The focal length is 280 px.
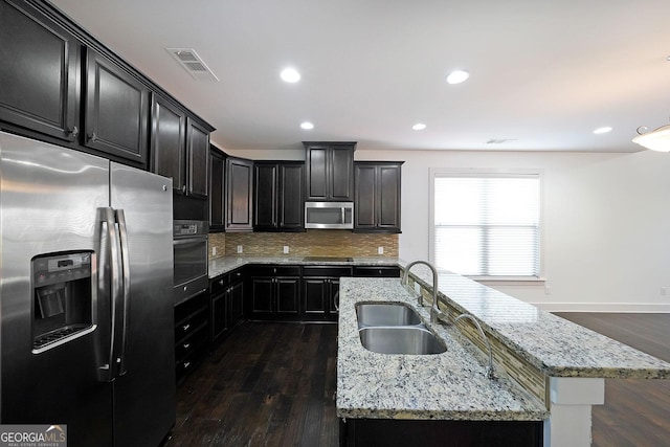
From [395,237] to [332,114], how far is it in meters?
2.38

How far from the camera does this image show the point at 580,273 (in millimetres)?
4805

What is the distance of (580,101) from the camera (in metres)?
2.82

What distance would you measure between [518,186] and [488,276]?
1617 mm

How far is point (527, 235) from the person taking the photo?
4797 mm

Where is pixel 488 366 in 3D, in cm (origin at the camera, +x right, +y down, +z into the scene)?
(60, 57, 111)

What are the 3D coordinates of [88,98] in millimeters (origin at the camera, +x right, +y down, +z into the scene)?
(-1317, -666, 1506)

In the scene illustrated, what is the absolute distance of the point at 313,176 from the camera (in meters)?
4.29

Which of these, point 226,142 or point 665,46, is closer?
point 665,46

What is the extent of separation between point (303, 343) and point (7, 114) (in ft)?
10.2

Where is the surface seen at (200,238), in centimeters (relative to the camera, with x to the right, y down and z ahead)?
(-127, 14, 267)

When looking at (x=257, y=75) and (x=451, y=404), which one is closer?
(x=451, y=404)

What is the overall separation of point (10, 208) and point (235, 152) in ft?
13.5

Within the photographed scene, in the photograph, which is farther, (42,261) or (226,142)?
(226,142)

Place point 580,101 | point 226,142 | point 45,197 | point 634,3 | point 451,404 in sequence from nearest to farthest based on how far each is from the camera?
point 451,404 < point 45,197 < point 634,3 < point 580,101 < point 226,142

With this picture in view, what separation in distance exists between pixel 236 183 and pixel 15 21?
3019 mm

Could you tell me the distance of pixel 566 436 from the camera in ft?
2.80

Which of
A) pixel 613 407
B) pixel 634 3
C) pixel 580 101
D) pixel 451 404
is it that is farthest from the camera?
pixel 580 101

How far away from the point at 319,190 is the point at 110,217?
314 centimetres

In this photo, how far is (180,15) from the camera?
1647 millimetres

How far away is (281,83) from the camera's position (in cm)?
247

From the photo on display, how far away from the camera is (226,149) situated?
4809mm

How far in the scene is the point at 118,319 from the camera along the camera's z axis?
132 centimetres
